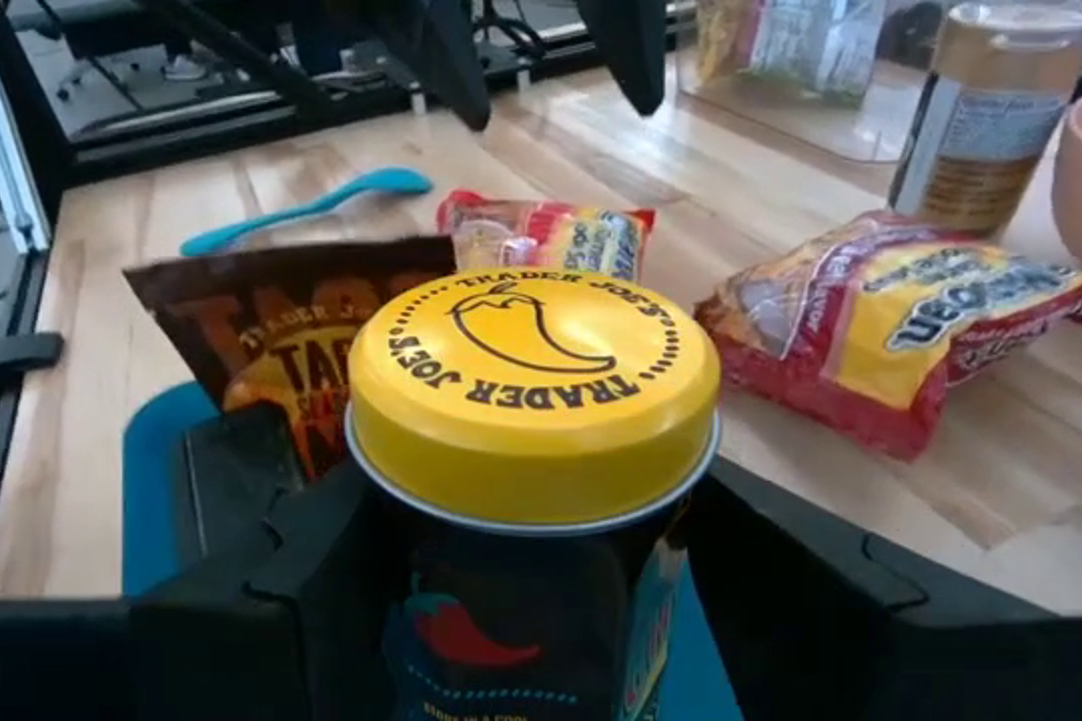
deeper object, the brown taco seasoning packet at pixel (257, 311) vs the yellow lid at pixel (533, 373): the brown taco seasoning packet
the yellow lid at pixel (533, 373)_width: 4.3 cm
